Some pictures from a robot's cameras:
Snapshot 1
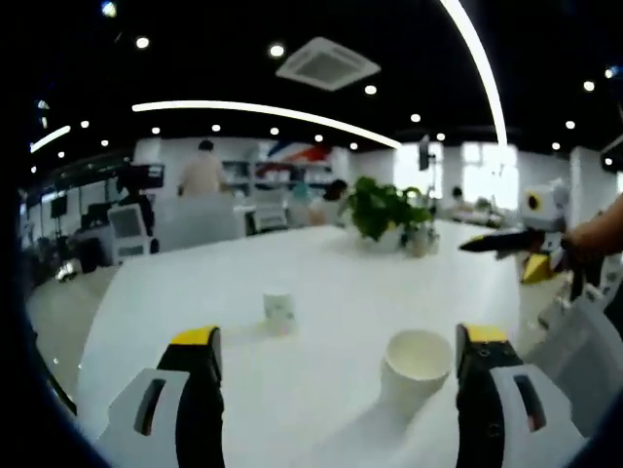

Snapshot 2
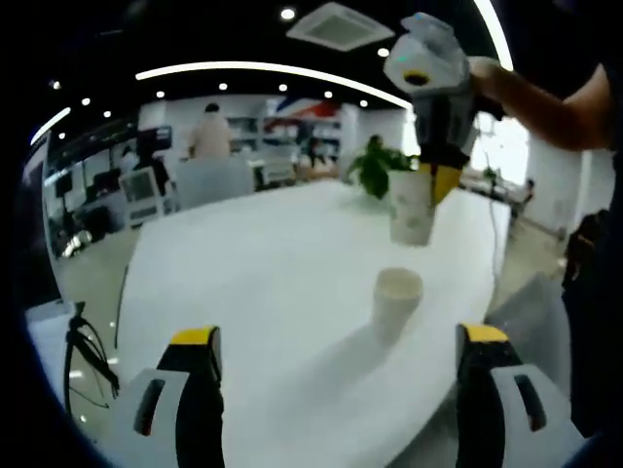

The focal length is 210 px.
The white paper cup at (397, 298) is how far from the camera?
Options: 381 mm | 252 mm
252 mm
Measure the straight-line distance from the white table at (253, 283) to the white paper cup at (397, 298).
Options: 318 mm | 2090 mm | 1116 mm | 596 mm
318 mm
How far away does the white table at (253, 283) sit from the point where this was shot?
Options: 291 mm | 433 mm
433 mm
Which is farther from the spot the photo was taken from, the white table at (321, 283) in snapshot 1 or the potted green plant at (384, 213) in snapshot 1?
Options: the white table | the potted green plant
the potted green plant
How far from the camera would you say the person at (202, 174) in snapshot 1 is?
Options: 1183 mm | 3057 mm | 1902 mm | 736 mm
1902 mm
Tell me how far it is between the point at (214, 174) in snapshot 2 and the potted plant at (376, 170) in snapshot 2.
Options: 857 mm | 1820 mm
857 mm
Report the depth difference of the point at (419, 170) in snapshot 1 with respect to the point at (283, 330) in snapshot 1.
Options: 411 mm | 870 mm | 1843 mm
1843 mm
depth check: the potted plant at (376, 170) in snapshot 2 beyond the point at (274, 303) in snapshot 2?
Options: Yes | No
Yes
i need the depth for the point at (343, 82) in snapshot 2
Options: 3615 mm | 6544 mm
3615 mm
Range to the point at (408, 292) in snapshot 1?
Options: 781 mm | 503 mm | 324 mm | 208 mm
503 mm
